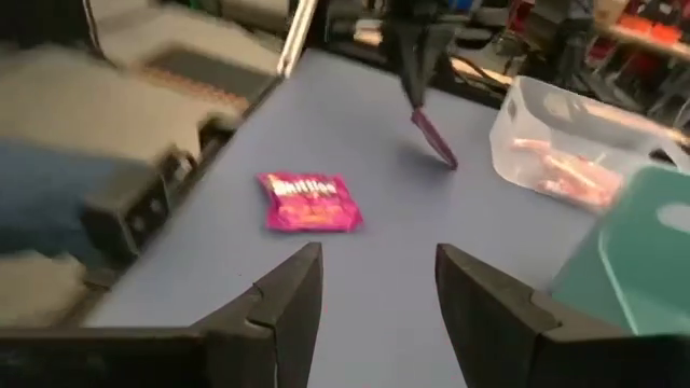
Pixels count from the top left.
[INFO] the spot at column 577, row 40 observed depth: 48.6 cm
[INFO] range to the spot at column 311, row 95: 44.1 cm
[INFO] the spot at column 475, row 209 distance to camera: 35.4 cm
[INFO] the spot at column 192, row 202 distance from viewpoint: 27.4 cm
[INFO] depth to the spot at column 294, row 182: 30.6 cm
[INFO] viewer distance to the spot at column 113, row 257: 21.9 cm
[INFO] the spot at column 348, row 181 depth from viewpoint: 33.8 cm
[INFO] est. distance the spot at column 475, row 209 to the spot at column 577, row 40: 32.9 cm
